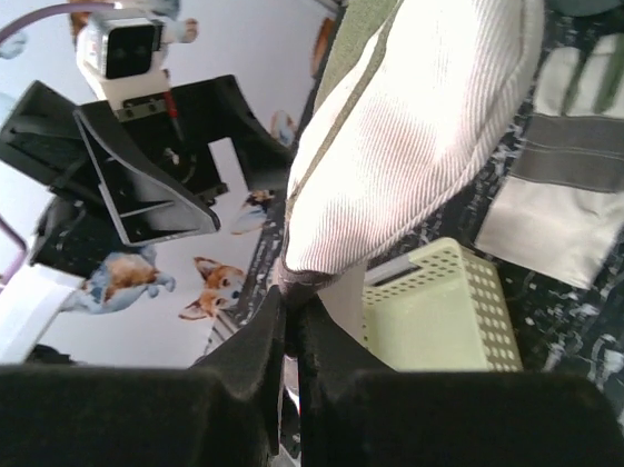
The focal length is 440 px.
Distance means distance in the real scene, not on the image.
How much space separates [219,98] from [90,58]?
0.099m

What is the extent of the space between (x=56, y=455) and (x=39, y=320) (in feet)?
1.599

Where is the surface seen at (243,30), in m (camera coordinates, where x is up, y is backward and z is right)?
(0.409, -0.872, -0.139)

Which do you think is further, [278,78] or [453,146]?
[278,78]

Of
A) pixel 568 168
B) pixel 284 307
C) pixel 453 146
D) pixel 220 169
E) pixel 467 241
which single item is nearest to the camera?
pixel 453 146

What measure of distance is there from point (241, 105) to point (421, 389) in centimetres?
35.6

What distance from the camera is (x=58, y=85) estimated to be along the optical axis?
72.3cm

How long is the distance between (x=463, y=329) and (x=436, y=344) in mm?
40

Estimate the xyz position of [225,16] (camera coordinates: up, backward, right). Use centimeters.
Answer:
(42.5, -84.6, -17.0)

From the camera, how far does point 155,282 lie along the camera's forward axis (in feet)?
2.959

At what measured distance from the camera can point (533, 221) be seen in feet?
1.506

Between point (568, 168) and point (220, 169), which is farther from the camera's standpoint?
point (220, 169)

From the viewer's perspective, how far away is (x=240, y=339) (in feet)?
0.301

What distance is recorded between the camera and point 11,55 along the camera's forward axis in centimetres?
67.8

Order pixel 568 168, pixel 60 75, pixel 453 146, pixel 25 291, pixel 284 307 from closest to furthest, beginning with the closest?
pixel 453 146 < pixel 284 307 < pixel 25 291 < pixel 568 168 < pixel 60 75

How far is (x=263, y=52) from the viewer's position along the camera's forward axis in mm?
907

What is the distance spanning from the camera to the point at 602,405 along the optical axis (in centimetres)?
3.3

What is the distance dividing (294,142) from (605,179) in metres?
0.655

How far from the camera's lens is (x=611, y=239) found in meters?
0.404

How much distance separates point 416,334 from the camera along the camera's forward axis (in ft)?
1.813

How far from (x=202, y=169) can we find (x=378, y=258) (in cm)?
34.8

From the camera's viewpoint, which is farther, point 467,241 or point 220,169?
point 220,169

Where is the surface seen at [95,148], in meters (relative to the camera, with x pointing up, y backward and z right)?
(0.056, -0.283, -0.143)
